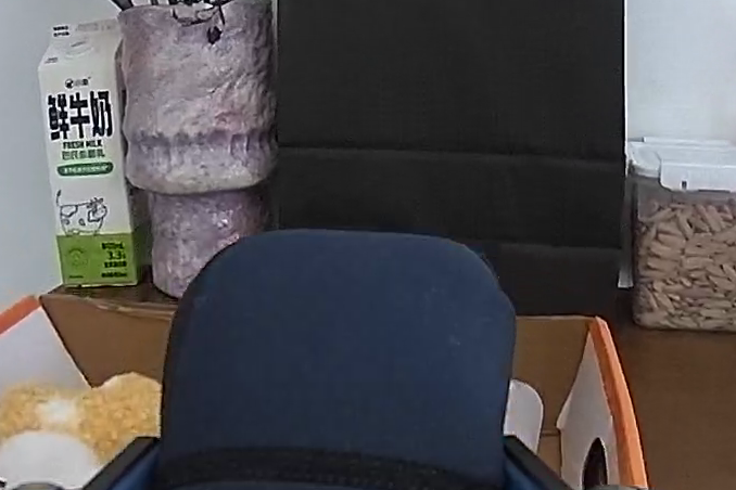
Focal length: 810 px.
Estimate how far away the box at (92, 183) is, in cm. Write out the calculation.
True size: about 23.1 cm
Edges: (72, 26), (106, 284)
Size in the image = sqrt((106 - 72)^2 + (284 - 26)^2) = 260 px
Depth = focal length * true size / size in the image = 810 * 23.1 / 260 = 72.0 cm
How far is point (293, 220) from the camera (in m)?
0.612
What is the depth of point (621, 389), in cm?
32.2
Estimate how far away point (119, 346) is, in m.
0.470
